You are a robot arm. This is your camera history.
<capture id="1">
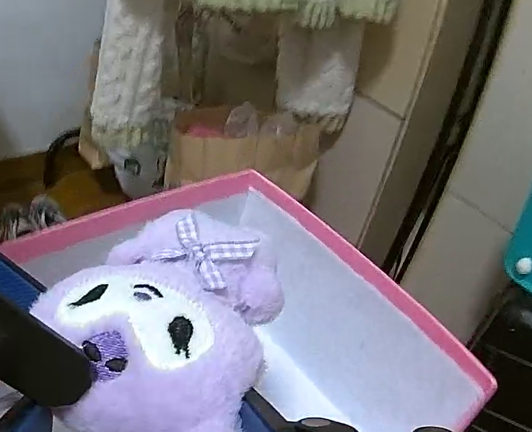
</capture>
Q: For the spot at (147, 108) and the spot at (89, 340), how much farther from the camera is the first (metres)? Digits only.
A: 0.81
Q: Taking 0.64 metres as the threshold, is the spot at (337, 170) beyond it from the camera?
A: Yes.
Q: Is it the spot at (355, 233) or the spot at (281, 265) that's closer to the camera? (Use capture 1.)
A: spot at (281, 265)
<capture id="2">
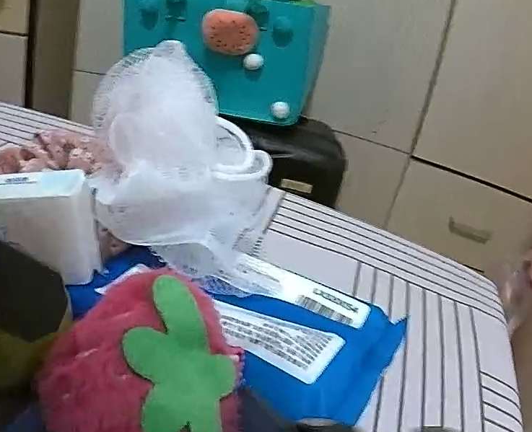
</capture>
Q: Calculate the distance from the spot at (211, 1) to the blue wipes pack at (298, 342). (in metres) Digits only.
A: 0.71
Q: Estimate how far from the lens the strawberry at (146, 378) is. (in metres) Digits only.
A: 0.13
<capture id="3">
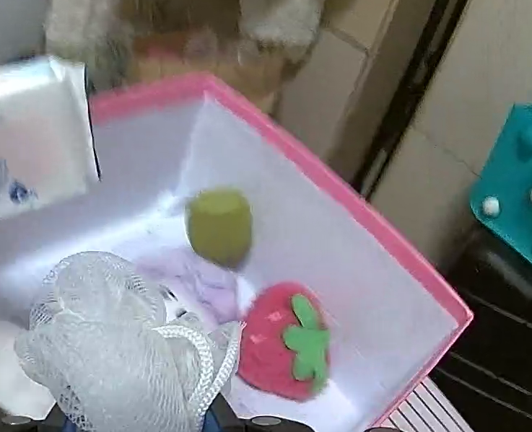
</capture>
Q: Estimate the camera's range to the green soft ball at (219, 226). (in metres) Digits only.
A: 0.31
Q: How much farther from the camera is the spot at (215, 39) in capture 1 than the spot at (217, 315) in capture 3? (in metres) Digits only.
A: 1.07
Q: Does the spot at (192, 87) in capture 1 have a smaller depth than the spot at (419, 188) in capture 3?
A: No.
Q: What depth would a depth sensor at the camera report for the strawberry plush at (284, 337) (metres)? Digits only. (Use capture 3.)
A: 0.28
